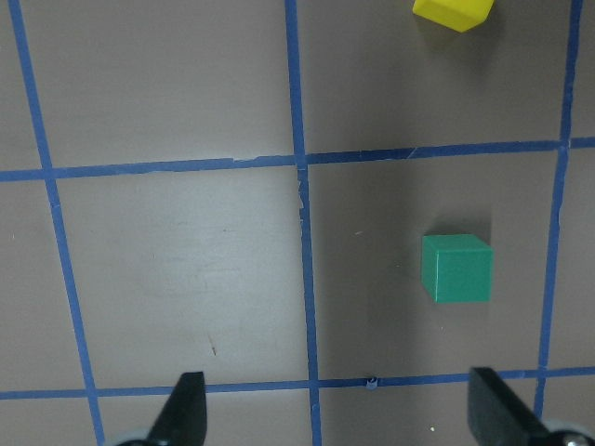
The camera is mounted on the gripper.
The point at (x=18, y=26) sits 0.38 metres from the camera.
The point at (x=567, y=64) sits 0.38 metres from the camera.
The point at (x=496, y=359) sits 0.45 metres from the camera.
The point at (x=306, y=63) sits 0.38 metres from the camera.
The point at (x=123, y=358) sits 0.46 metres from the camera.
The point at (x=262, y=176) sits 0.41 metres from the camera.
